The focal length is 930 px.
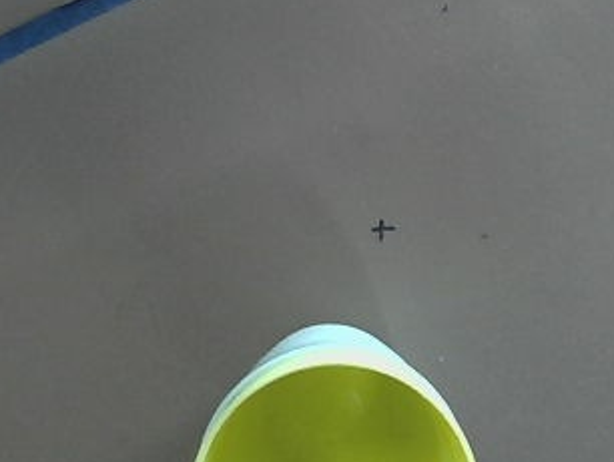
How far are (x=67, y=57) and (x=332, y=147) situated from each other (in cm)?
10.6

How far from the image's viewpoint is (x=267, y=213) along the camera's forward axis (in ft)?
1.138

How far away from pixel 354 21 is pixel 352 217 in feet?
0.241

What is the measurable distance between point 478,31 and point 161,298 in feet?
0.507

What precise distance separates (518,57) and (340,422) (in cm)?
14.9

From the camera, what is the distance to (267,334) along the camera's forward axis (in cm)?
34.9

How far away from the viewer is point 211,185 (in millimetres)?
347

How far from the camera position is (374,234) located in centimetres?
34.5

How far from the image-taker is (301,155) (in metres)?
0.345

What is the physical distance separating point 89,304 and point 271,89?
0.347ft

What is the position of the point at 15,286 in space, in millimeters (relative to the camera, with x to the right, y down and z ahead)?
(-110, 21, 353)

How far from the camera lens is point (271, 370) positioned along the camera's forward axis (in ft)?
0.884

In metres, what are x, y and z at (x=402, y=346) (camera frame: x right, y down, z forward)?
(0.035, 0.042, 0.347)

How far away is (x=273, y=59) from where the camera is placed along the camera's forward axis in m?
0.344

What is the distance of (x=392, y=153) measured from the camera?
1.127 ft

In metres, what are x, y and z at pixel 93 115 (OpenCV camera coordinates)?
(-0.081, -0.044, 0.348)

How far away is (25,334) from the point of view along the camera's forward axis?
1.161 feet

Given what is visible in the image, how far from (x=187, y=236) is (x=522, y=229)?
4.89 inches
